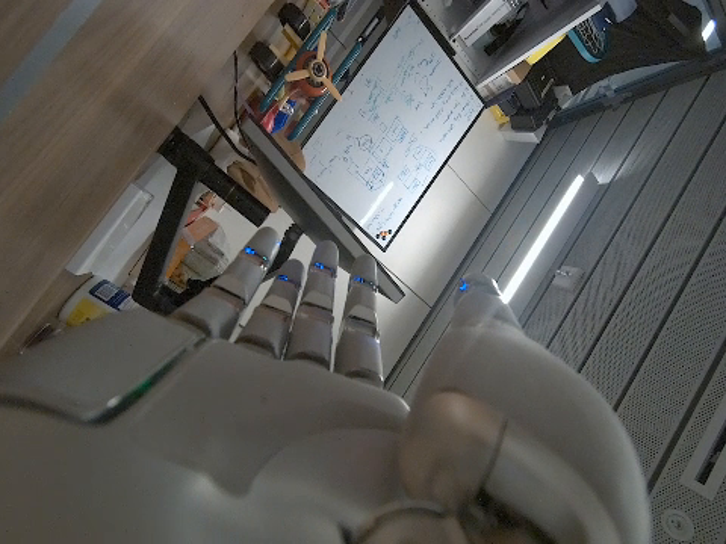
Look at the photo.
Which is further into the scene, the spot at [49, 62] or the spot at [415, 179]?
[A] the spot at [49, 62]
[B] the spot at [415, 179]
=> [B] the spot at [415, 179]
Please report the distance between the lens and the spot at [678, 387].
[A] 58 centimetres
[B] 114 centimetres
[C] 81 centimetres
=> [B] 114 centimetres
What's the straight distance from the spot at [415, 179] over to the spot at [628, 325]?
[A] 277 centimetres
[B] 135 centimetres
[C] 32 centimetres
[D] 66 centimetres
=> [B] 135 centimetres
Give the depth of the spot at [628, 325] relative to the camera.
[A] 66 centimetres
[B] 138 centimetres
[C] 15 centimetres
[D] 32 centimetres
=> [B] 138 centimetres
